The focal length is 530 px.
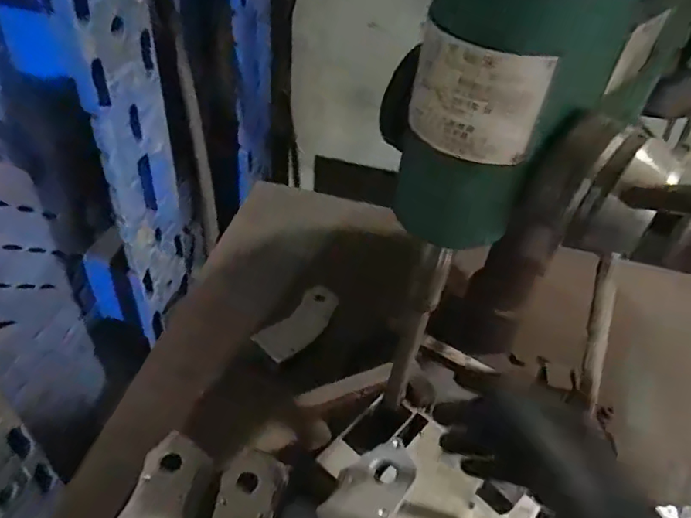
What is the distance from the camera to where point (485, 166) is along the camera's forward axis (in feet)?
0.977

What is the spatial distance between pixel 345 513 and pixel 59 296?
0.690 meters

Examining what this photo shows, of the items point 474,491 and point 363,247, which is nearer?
point 474,491

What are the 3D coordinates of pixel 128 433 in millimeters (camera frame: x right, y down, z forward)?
(-269, 216, 662)

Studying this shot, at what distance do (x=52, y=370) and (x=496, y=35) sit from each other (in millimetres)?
976

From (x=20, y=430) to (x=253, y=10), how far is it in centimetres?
83.3

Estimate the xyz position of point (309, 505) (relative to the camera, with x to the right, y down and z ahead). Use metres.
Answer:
(-0.031, 0.210, 0.454)

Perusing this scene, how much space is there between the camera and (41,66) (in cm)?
71.8

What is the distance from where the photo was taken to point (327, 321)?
0.805m

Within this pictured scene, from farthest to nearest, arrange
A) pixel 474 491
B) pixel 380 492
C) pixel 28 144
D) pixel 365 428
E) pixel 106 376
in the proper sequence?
pixel 106 376 > pixel 28 144 > pixel 365 428 > pixel 474 491 > pixel 380 492

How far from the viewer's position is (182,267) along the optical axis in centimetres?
104.1

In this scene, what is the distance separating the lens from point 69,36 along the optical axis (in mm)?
651

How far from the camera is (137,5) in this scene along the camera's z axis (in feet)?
2.331

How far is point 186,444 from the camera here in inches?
23.36

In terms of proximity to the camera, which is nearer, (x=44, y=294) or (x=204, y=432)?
(x=204, y=432)

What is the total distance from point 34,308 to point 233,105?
560 mm

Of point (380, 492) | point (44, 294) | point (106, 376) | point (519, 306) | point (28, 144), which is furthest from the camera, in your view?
point (106, 376)

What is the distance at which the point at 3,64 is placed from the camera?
2.233ft

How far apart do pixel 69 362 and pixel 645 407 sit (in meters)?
0.962

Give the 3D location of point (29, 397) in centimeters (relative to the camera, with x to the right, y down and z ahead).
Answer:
(-56.3, 24.6, 95.0)

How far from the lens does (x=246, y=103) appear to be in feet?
3.820

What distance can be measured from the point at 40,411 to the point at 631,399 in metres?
0.988

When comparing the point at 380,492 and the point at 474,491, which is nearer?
the point at 380,492
